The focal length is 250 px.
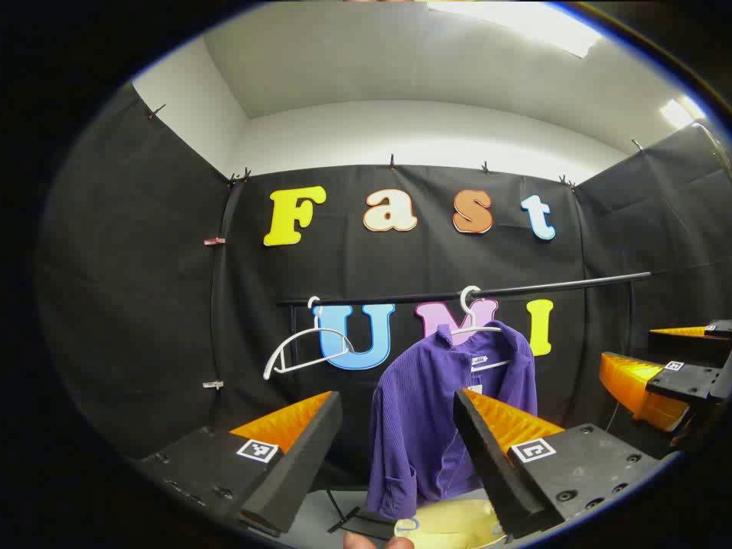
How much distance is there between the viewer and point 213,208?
1031 mm

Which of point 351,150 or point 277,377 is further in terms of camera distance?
point 351,150

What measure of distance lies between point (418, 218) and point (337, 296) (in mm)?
535

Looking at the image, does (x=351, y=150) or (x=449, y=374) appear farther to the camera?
(x=351, y=150)

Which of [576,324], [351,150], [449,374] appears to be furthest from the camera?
[351,150]

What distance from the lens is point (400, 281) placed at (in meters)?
1.004

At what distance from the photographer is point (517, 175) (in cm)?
107.1

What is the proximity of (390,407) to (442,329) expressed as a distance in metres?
0.192

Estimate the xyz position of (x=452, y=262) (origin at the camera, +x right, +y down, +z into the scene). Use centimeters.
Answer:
(37.2, -5.9, 100.1)

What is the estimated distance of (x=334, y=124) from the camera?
151.3cm

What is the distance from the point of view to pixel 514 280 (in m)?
0.939

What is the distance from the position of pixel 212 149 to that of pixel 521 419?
84.74 inches

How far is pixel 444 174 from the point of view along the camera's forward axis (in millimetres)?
1120

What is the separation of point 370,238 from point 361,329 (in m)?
0.441

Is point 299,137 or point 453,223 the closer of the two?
point 453,223

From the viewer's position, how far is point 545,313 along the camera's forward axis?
34.13 inches

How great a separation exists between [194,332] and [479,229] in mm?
1388

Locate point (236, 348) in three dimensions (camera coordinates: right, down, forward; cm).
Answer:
(-61.7, 38.4, 98.2)

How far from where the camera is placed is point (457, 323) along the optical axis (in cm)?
91.5

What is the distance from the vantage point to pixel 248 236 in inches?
42.58

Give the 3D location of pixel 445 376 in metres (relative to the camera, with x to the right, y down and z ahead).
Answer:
(0.130, 0.197, 0.363)

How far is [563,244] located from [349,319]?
1.121m

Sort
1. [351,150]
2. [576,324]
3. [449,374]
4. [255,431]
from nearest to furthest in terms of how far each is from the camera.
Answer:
[255,431], [449,374], [576,324], [351,150]
